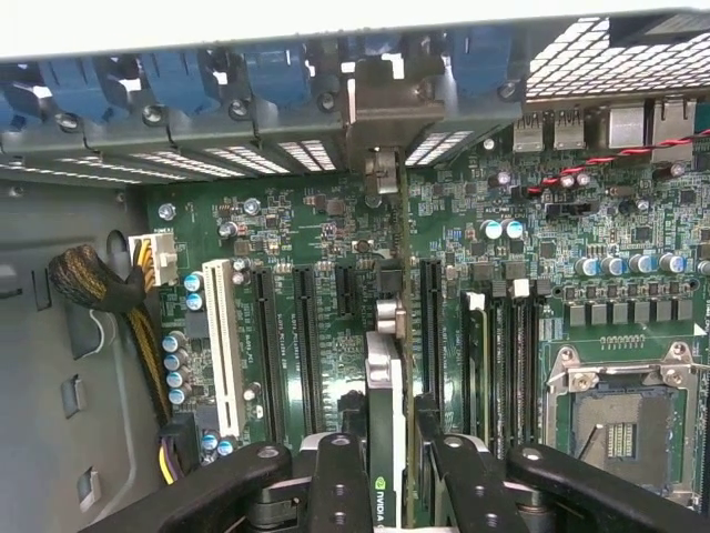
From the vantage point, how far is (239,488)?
88 mm

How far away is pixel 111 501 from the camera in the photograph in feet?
0.601

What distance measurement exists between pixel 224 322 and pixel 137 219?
0.223 ft

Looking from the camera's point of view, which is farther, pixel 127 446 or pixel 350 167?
pixel 127 446

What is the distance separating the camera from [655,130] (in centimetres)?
17.5

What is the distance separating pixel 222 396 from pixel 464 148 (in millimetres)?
157

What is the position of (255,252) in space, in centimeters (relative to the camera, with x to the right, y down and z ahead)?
(-4.8, -0.9, 21.4)

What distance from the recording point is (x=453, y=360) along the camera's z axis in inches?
8.58

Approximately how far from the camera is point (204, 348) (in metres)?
0.220

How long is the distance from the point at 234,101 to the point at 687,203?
21.5 cm

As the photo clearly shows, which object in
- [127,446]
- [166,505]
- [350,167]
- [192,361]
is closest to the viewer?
[166,505]

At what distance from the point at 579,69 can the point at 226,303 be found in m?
0.168

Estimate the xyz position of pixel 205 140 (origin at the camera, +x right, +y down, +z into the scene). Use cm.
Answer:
(-3.6, -3.2, 10.5)

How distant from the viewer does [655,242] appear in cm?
20.9

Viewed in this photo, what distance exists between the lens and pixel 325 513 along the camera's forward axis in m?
0.075

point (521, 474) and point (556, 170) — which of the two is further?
point (556, 170)

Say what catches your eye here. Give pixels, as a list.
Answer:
- gpu [383, 445]

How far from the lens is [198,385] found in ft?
0.729
